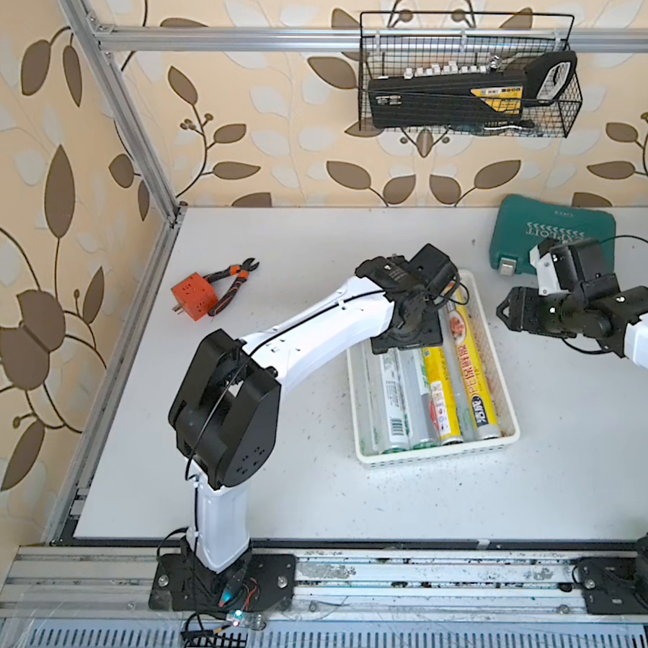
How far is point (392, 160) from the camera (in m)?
1.157
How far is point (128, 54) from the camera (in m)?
0.977
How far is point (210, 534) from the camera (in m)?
0.590
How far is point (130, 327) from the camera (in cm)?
108.8
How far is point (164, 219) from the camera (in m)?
1.261
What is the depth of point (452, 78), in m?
0.836
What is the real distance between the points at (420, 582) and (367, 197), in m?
0.777
